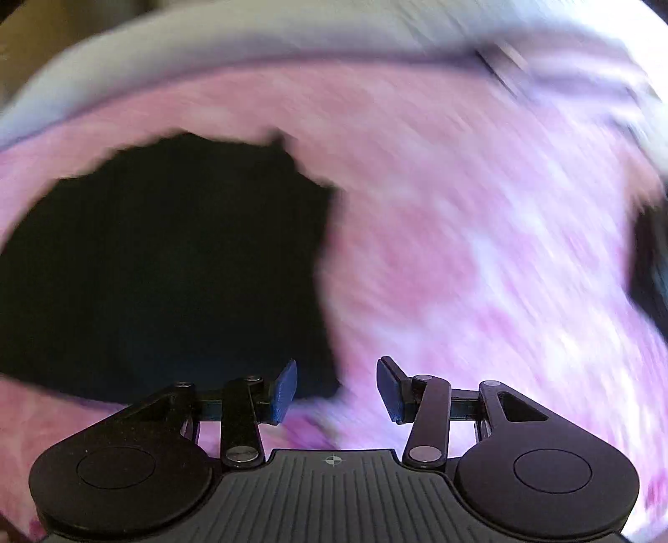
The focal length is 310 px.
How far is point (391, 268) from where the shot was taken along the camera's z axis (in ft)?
0.937

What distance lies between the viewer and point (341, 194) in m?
0.330

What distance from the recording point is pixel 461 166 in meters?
0.356

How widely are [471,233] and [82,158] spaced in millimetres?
632

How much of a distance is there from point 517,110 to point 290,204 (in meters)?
0.488

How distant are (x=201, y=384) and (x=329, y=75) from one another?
0.540 m

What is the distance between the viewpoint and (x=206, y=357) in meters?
0.237

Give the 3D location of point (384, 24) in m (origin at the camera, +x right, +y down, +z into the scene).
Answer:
(0.118, -0.567, 0.480)

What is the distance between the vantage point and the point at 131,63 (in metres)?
0.465

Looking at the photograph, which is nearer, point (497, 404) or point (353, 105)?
point (497, 404)

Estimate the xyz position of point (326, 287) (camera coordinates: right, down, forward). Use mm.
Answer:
(-3, 1, 272)

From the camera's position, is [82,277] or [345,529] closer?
[345,529]

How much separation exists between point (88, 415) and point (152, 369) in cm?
9.3

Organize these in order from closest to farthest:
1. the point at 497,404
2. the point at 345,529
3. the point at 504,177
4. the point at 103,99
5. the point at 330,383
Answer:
the point at 345,529, the point at 497,404, the point at 330,383, the point at 504,177, the point at 103,99

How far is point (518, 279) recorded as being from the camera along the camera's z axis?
0.275m

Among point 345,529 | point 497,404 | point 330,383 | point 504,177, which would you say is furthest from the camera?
point 504,177

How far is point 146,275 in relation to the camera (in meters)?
0.270

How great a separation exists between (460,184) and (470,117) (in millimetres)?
182

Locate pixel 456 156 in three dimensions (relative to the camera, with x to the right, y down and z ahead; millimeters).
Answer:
(169, -174, 364)

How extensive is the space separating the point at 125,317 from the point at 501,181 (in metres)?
0.461

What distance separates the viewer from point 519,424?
6.0cm

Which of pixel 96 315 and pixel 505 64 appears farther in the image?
pixel 505 64

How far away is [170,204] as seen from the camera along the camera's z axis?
314 millimetres
